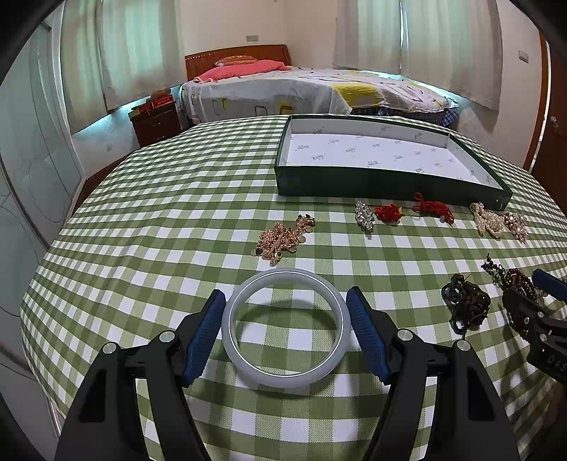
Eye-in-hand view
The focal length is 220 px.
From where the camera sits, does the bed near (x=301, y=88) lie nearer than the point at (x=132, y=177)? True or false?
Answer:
false
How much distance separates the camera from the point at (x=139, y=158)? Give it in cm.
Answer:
About 38.1 cm from the camera.
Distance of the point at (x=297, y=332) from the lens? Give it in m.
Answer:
0.126 m.
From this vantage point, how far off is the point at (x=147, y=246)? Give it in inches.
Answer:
Somewhere near 7.3 in.
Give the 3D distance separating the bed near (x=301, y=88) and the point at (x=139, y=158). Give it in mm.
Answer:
About 547 mm apart.
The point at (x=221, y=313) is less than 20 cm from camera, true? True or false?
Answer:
true
